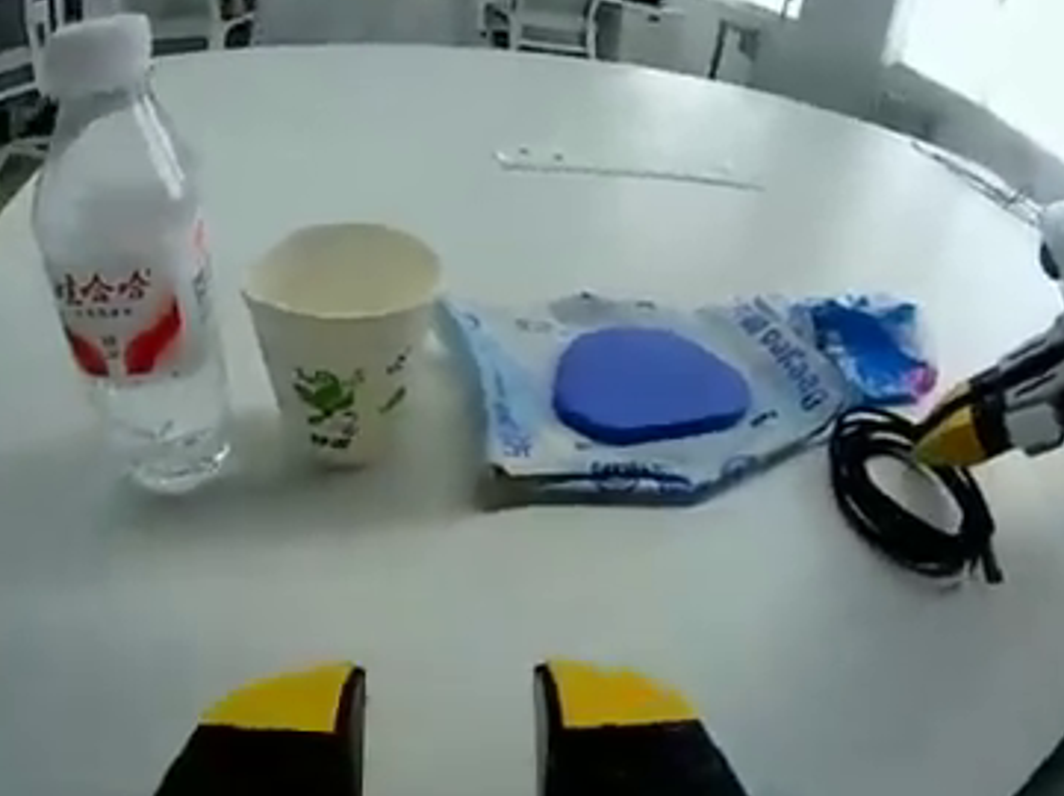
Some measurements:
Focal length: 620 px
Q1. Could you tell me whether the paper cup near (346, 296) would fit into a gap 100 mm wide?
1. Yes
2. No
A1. 1. Yes

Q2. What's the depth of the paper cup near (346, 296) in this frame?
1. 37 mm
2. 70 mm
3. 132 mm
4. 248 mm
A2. 4. 248 mm

